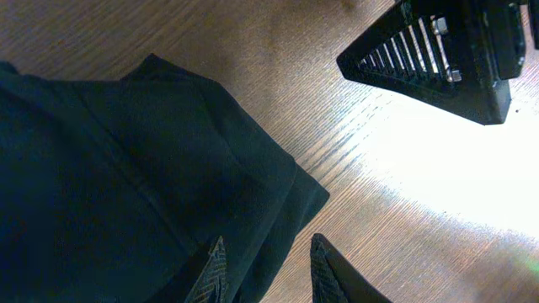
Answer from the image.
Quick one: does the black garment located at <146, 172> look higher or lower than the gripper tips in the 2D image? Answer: In the 2D image, the black garment located at <146, 172> appears higher than the gripper tips.
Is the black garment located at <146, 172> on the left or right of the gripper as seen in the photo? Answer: Left for the black garment located at <146, 172>.
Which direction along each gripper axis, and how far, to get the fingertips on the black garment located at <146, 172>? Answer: You'd move 8.5 centimeters left, 2.3 centimeters down and 9.0 centimeters forward.
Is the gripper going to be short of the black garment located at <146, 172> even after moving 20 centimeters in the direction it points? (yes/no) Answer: No.
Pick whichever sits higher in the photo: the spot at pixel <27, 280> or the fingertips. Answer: The fingertips are higher in the photo.
